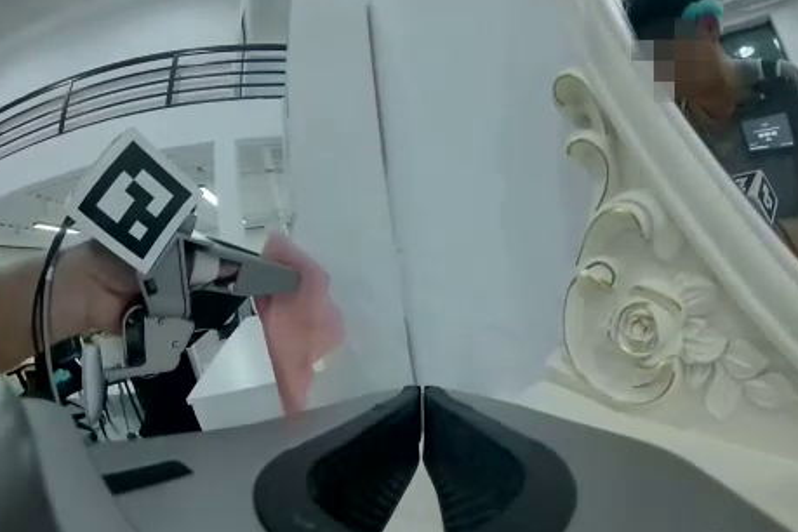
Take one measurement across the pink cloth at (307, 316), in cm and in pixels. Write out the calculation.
True size ~ 8.1 cm
Edge pixels: (264, 328), (338, 309)
Size in pixels = sqrt((338 - 264)**2 + (328 - 309)**2) = 76 px
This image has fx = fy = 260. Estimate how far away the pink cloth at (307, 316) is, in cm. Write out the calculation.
Depth = focal length * true size / size in pixels = 260 * 8.1 / 76 = 27.7 cm
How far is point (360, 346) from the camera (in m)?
0.691
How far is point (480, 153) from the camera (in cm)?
39.2
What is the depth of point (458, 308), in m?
0.513
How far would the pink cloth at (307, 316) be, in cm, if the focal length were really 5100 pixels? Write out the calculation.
Depth = focal length * true size / size in pixels = 5100 * 8.1 / 76 = 543.6 cm
